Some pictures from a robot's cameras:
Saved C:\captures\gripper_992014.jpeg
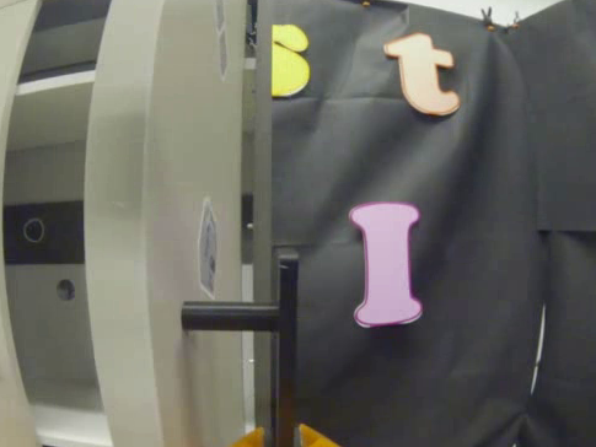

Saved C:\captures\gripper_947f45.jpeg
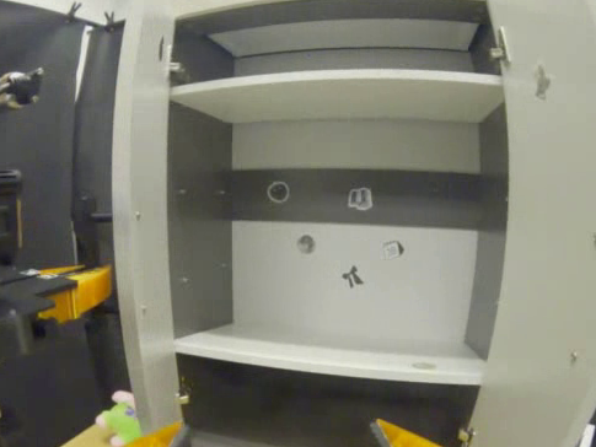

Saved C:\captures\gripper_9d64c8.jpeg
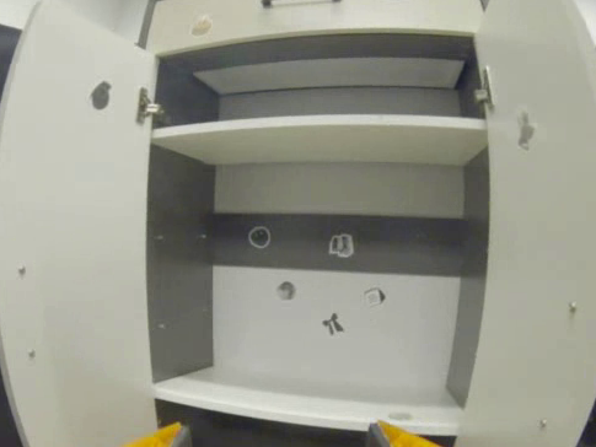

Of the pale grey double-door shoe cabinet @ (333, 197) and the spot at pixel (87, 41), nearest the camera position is the spot at pixel (87, 41).
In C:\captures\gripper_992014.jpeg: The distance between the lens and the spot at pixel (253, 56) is 0.331 meters.
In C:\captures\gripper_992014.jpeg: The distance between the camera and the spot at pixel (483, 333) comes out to 0.913 meters.
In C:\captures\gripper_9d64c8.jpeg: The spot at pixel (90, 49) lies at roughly 0.429 meters from the camera.
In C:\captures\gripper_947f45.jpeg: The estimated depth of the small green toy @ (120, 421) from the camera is 0.711 meters.
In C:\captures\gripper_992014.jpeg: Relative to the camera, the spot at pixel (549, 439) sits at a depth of 0.789 meters.
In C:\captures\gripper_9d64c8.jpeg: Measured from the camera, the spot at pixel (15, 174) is 0.338 meters away.
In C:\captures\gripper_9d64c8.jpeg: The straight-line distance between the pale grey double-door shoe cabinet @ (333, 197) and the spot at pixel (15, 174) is 0.584 meters.
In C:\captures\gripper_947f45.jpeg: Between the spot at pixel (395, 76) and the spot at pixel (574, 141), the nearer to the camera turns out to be the spot at pixel (574, 141).
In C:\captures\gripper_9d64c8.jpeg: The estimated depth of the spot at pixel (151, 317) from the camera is 0.591 meters.
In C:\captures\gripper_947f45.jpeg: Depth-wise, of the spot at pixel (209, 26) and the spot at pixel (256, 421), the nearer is the spot at pixel (209, 26).
